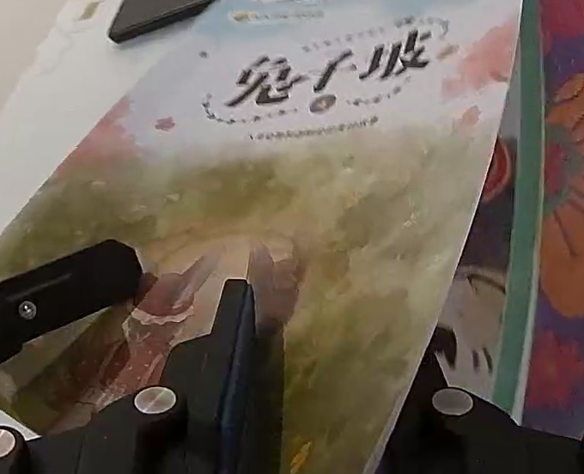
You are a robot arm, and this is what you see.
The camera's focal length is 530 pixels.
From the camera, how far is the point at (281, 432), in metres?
Close to 0.109 metres.

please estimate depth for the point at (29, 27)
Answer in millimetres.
Roughly 1205 millimetres from the viewpoint.

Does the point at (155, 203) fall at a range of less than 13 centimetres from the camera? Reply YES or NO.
NO

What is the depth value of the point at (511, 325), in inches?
It's about 6.2 inches away.

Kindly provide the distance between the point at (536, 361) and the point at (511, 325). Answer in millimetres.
34 millimetres or so.

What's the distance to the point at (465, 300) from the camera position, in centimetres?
Somewhere near 16.1 centimetres.

